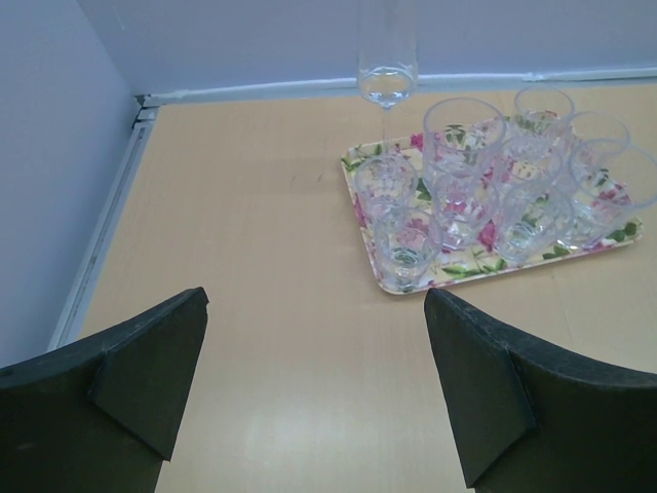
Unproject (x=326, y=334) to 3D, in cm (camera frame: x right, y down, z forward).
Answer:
(-0.5, 8.2, 40.4)

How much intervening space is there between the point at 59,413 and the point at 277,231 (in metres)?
0.41

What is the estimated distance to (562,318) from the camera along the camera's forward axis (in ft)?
1.29

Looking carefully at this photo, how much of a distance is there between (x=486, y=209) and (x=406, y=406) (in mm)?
241

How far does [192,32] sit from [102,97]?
0.523 feet

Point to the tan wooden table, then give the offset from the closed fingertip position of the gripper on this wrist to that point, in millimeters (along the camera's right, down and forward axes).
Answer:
(236, 257), offset (-102, -10, 310)

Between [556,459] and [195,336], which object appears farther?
[195,336]

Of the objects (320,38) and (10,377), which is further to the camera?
(320,38)

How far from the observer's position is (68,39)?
1.664 ft

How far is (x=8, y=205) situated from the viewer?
416 mm

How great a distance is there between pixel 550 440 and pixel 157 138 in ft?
2.02

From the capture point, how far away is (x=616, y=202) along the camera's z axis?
457mm

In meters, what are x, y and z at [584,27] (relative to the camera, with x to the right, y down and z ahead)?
(0.343, -0.305, 0.539)

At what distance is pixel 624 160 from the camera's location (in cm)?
49.2

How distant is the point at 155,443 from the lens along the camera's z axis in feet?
0.35

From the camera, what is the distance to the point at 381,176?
0.50 m

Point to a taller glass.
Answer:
(387, 62)

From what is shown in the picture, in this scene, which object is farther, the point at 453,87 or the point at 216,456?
the point at 453,87

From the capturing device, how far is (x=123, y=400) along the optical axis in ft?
0.30
